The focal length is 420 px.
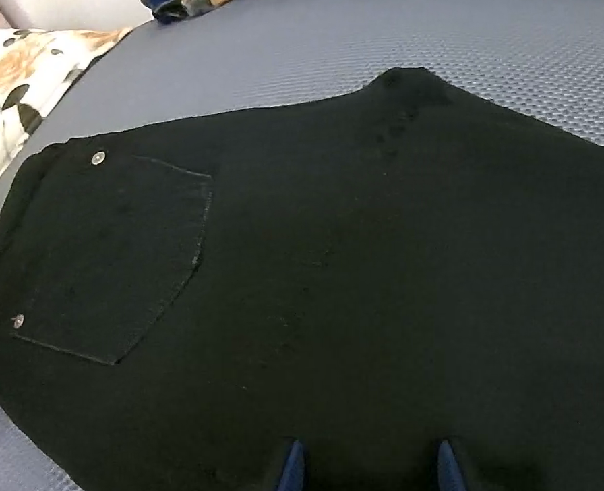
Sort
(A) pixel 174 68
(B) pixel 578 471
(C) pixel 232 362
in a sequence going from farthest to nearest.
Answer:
(A) pixel 174 68 > (C) pixel 232 362 > (B) pixel 578 471

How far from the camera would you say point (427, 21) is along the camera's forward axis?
0.931ft

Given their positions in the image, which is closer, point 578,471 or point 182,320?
point 578,471

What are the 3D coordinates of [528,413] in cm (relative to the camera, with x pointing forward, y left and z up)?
(10.5, -6.9, -4.9)

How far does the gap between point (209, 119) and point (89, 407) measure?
18.7 centimetres

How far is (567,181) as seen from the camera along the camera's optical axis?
0.485 ft

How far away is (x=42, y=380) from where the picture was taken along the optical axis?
0.188 metres

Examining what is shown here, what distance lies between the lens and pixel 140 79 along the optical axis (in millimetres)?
415

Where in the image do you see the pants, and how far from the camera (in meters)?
[437, 303], 0.137 meters

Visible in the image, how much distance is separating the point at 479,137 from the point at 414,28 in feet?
0.524

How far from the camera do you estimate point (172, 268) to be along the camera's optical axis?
0.644 feet

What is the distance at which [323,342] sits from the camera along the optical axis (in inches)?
5.70

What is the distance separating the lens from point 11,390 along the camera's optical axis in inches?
7.60

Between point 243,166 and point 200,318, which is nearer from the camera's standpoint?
point 200,318

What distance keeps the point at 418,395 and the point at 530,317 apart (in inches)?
1.85

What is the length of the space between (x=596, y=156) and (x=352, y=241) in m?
0.119

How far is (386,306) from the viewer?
144 mm

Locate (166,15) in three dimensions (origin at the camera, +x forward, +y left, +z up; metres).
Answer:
(0.515, 0.204, 0.342)
